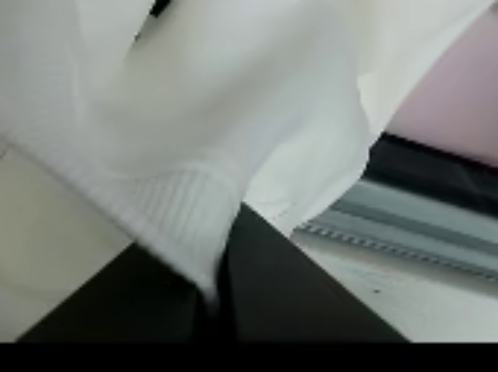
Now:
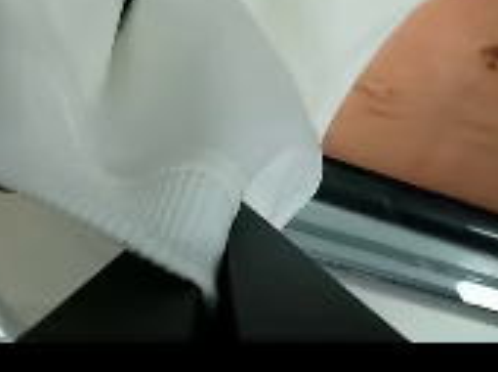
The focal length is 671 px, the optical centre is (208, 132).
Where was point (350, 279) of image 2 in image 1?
[424, 274]
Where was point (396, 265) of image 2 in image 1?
[477, 258]
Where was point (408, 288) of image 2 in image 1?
[490, 283]
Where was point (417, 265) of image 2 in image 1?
out of view
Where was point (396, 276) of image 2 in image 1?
[477, 271]
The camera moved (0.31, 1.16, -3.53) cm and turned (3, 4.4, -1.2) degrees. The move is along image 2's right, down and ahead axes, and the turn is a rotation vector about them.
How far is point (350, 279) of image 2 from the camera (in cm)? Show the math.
In image 1: (424, 274)
Lens distortion: small
Without the rotation = (424, 274) rotated by (-3, -4.4, 1.2) degrees = (367, 312)
Disparity in y = 312 − 279 = 33 px
Pixels from centre = 312 − 132 = 180 px
Depth = (focal length × move down − pixels from centre × move ahead) ÷ disparity = (671 × 1.16 − 180 × (-3.53)) ÷ 33 = (778.36 − (-635.4)) ÷ 33 = 1413.76 ÷ 33 = 42.8 cm
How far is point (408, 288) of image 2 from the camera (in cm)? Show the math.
In image 1: (490, 283)
Lens distortion: small
Without the rotation = (490, 283) rotated by (-3, -4.4, 1.2) degrees = (431, 321)
Disparity in y = 321 − 288 = 33 px
Pixels from centre = 321 − 132 = 189 px
Depth = (focal length × move down − pixels from centre × move ahead) ÷ disparity = (671 × 1.16 − 189 × (-3.53)) ÷ 33 = (778.36 − (-667.17)) ÷ 33 = 1445.53 ÷ 33 = 43.8 cm
